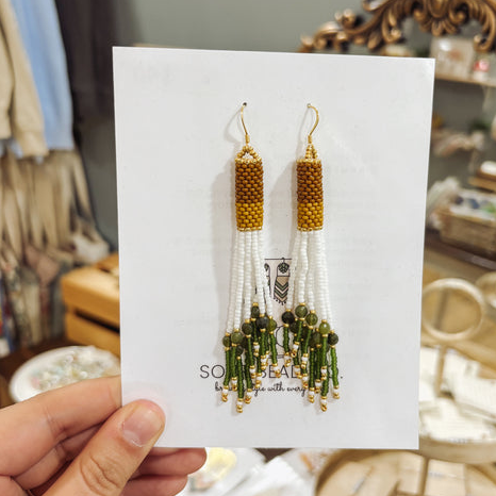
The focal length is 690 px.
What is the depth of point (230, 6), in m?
0.922
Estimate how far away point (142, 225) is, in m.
0.451
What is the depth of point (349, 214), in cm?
45.5
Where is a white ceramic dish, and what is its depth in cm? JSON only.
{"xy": [55, 373], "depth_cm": 95.4}
